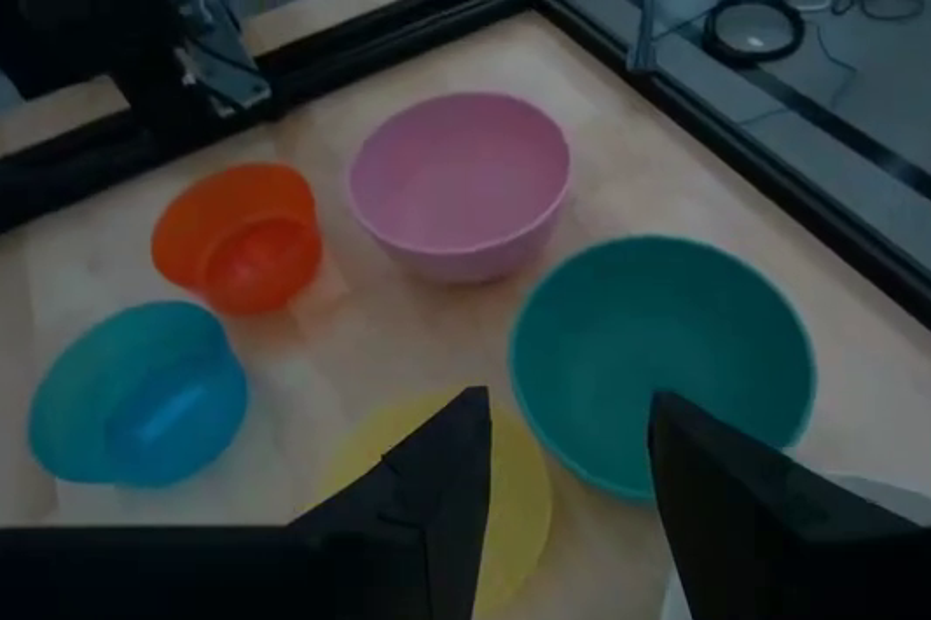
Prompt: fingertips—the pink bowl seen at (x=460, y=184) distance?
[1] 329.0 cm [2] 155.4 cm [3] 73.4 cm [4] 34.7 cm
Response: [4] 34.7 cm

